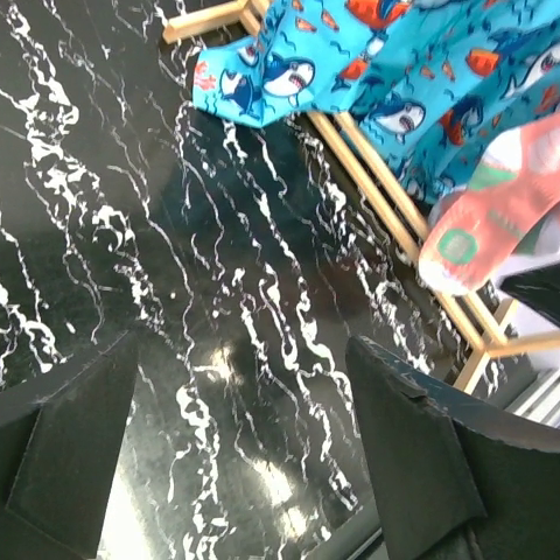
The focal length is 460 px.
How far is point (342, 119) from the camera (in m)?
0.602
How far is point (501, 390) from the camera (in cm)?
68.4
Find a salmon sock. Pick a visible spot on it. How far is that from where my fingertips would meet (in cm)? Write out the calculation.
Where the fingertips would meet: pixel (241, 343), depth: about 14.9 cm
Salmon sock: pixel (545, 160), depth: about 45.7 cm
Forward = object depth - fingertip depth = 45.7 - 14.9 = 30.8 cm
Right of the fingertips: about 30.4 cm
Down from the fingertips: about -14.5 cm
Straight-line distance = sqrt(forward^2 + right^2 + down^2) = sqrt(30.8^2 + 30.4^2 + (-14.5)^2) = 45.6 cm
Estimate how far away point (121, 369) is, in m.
0.131
